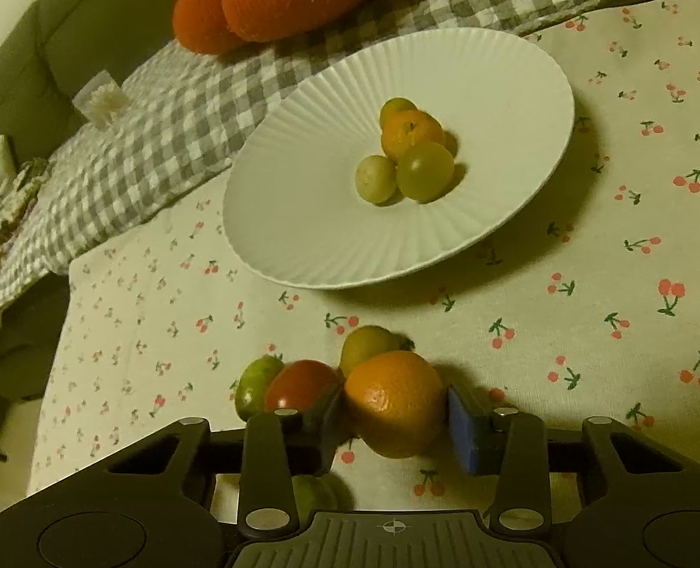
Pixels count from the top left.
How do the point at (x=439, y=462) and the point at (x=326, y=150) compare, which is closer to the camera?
The point at (x=439, y=462)
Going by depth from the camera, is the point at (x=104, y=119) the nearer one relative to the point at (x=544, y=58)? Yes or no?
No
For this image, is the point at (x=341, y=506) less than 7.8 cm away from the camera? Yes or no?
No
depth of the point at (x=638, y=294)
Around 15.1 cm
